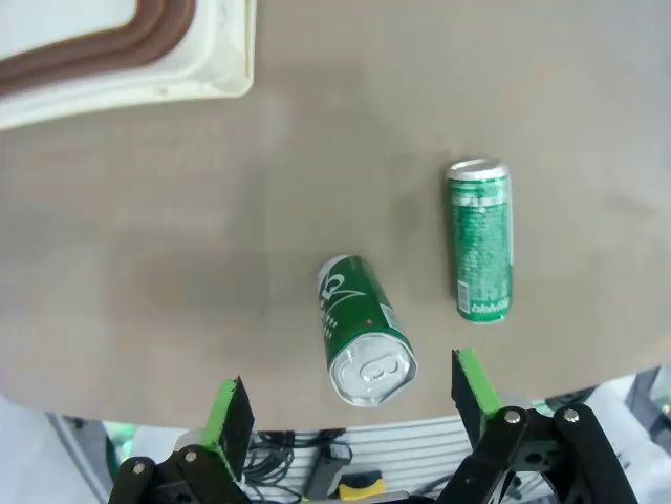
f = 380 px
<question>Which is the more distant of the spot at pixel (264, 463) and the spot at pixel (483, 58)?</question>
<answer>The spot at pixel (264, 463).</answer>
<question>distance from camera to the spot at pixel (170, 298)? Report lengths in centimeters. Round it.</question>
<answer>31 cm.</answer>
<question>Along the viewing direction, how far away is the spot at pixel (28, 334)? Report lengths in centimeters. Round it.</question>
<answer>29 cm.</answer>
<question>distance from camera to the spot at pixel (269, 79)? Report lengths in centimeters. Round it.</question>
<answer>27 cm.</answer>
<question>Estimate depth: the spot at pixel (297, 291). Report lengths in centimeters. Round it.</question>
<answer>33 cm.</answer>
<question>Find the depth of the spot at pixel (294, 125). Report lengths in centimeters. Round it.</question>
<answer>28 cm.</answer>
